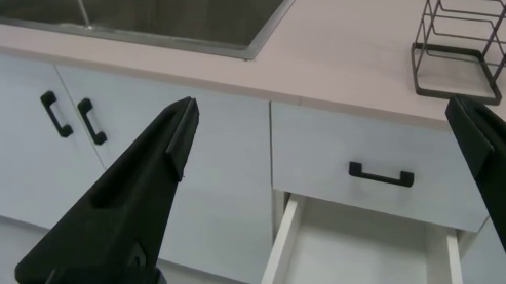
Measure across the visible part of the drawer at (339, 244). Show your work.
Real size ≈ 33.0 cm
Endpoints: (274, 244), (457, 244)
Apparent size = 457 − 274 = 183 px
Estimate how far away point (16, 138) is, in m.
0.742
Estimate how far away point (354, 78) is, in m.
0.512
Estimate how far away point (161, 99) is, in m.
0.556
